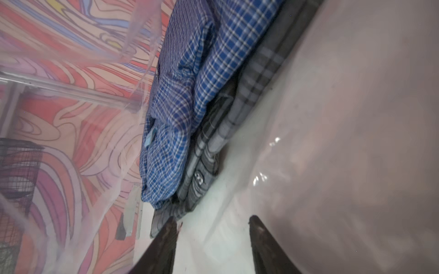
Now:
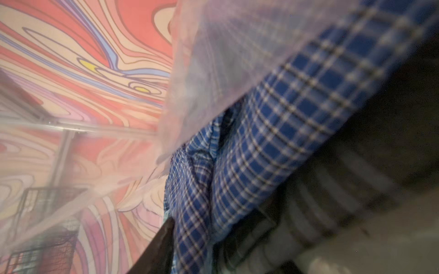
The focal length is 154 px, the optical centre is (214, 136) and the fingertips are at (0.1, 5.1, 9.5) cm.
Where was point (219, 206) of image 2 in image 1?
[199, 91]
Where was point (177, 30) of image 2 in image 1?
out of view
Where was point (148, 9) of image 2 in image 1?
out of view
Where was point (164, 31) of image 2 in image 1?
out of view
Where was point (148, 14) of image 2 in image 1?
out of view
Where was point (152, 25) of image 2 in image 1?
out of view
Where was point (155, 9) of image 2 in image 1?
out of view
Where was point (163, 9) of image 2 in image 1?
out of view
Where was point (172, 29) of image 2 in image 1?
out of view
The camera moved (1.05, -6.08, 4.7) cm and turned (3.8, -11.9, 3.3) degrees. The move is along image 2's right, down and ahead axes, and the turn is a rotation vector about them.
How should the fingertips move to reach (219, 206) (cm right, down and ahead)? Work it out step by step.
Same point in image 1: (199, 91)
Lens distortion: small, but non-square pixels can throw off triangulation
Estimated depth: about 7.9 cm
Right of the camera: about 0.3 cm
Down from the camera: about 3.3 cm
Offset = (right, down, depth) - fingertips = (0.3, 3.3, 7.9) - (0.1, 5.1, 9.5) = (0.2, -1.8, -1.6) cm
Is that point where the fingertips would close? no
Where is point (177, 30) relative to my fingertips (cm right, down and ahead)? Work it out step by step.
Same point in image 1: out of view, so can't triangulate
Estimated depth: about 22.7 cm
Right of the camera: about -5.4 cm
Down from the camera: about -14.6 cm
Offset = (right, down, depth) - fingertips = (-5.4, -14.6, 22.7) - (0.1, 5.1, 9.5) = (-5.5, -19.7, 13.2) cm
Is that point where the fingertips would close? no
